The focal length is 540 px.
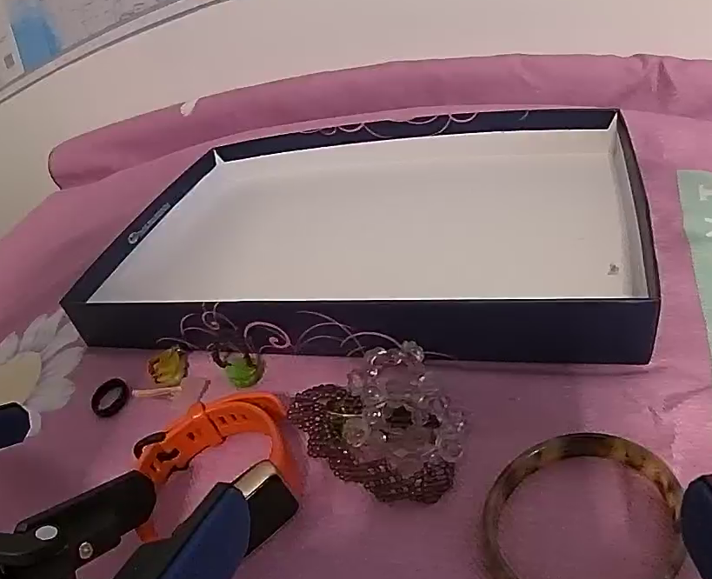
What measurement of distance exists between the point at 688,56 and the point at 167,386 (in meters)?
0.410

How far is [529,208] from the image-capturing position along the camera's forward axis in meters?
0.270

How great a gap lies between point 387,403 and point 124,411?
13.4cm

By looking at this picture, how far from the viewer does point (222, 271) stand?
29.8cm

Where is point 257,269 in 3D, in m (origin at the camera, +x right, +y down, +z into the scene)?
(-0.054, -0.011, 0.290)

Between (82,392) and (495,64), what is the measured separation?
0.359 metres

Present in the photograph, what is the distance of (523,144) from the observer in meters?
0.313

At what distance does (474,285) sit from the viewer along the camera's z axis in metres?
0.233

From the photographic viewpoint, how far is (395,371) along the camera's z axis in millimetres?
198

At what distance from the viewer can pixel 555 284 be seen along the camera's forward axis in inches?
8.65

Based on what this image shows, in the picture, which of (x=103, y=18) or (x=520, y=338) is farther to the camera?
(x=103, y=18)

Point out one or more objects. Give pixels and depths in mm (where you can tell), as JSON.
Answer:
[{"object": "tortoiseshell bangle", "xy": [582, 542]}, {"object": "dark blue box", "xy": [373, 333], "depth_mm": 200}, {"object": "orange watch", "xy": [225, 420], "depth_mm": 198}]

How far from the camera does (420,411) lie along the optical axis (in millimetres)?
177

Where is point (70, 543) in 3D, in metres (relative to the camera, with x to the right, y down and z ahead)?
(-0.082, 0.065, 0.120)

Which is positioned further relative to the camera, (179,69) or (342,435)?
(179,69)

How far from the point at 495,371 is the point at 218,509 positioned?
12.1 cm

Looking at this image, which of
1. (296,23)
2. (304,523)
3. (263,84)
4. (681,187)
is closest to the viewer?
(304,523)

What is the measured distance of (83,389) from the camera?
25.5 cm
